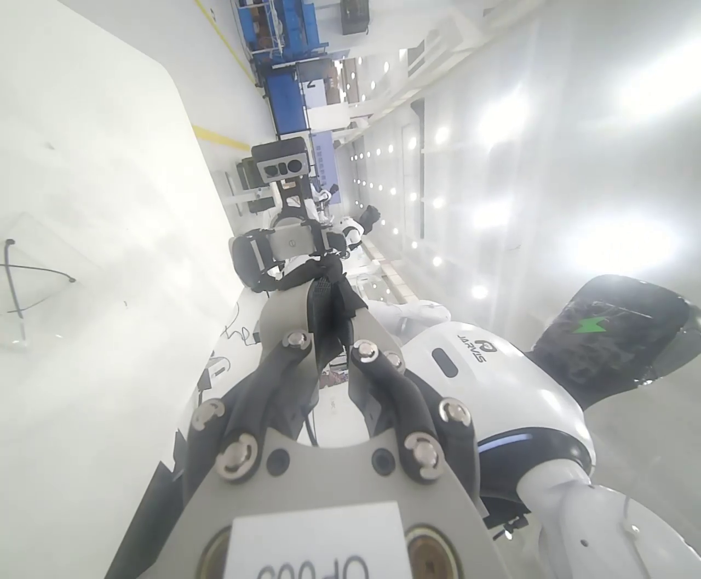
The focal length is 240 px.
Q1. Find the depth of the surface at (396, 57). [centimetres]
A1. Looks like 525.9 centimetres.

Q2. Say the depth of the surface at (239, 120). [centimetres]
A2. Roughly 342.8 centimetres from the viewpoint.

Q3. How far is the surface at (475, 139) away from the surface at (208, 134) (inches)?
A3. My estimate is 178.2 inches.

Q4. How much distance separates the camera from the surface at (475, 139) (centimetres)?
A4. Estimated at 451.1 centimetres.

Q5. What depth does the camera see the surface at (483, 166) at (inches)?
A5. Roughly 176.2 inches.

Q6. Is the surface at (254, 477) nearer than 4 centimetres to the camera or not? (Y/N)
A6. N

